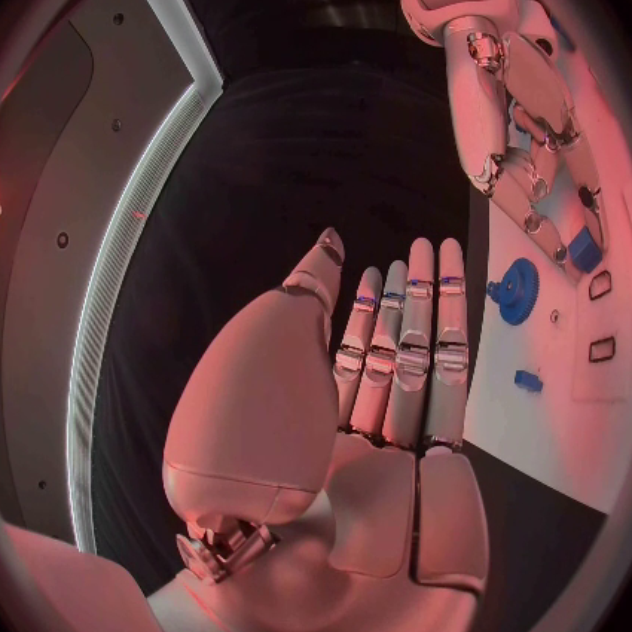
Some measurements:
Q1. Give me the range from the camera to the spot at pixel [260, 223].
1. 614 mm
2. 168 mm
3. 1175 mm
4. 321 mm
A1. 1

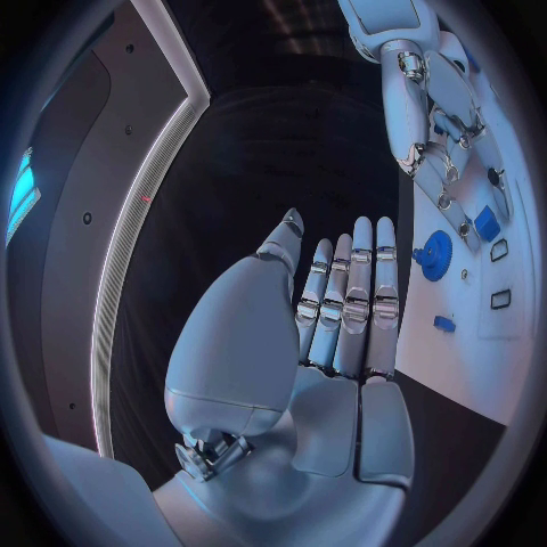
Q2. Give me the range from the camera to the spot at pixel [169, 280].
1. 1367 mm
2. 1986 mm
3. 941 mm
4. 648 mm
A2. 4

